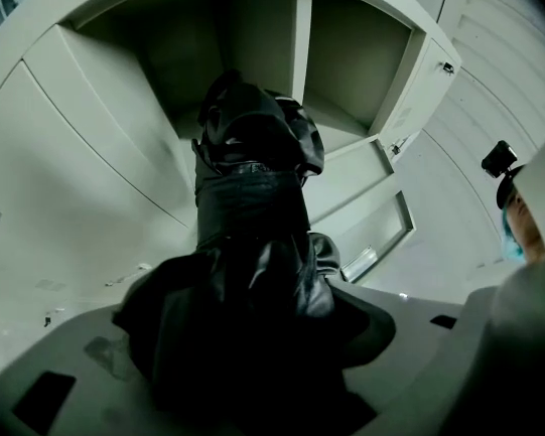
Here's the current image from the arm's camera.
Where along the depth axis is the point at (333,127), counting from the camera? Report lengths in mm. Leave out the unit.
309
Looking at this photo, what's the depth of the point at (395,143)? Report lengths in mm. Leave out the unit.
382
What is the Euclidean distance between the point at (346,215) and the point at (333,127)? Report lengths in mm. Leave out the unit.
212
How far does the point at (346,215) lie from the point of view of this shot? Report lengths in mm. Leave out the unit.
260
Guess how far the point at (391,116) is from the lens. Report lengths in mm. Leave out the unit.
242
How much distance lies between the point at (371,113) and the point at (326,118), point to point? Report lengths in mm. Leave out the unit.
105
